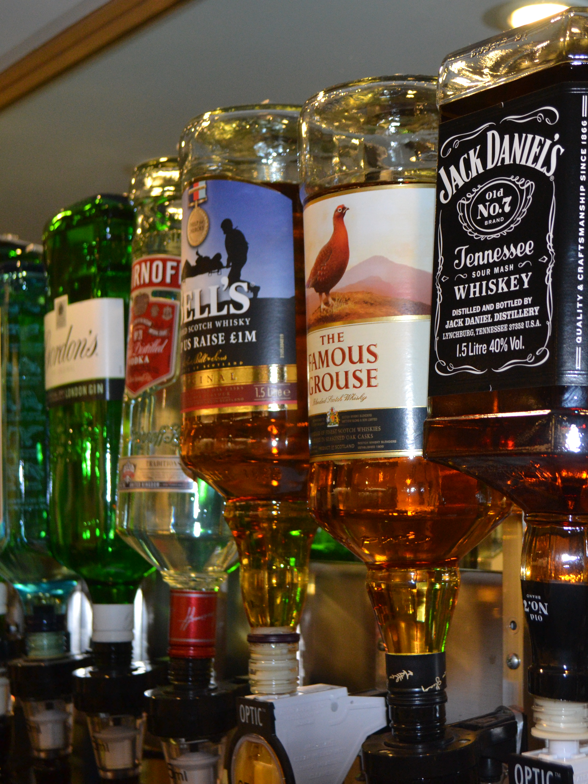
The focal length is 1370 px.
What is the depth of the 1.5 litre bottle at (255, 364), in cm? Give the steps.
Endpoints: (233, 106), (255, 694)
Real span ≈ 35.3 cm
Apparent span = √((255 - 233)² + (694 - 106)²) = 588 px
Depth = focal length · real span / apparent span = 1370 · 35.3 / 588 = 82.2 cm
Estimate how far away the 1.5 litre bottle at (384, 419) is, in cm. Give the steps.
Endpoints: (332, 85), (444, 741)
Real span ≈ 35.5 cm
Apparent span = √((444 - 332)² + (741 - 85)²) = 665 px
Depth = focal length · real span / apparent span = 1370 · 35.5 / 665 = 73.1 cm
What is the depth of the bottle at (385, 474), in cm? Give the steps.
Endpoints: (333, 85), (458, 760)
Real span ≈ 36.6 cm
Apparent span = √((458 - 333)² + (760 - 85)²) = 686 px
Depth = focal length · real span / apparent span = 1370 · 36.6 / 686 = 73.1 cm
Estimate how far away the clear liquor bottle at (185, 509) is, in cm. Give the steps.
Endpoints: (130, 191), (220, 780)
Real span ≈ 40.1 cm
Apparent span = √((220 - 130)² + (780 - 191)²) = 596 px
Depth = focal length · real span / apparent span = 1370 · 40.1 / 596 = 92.2 cm
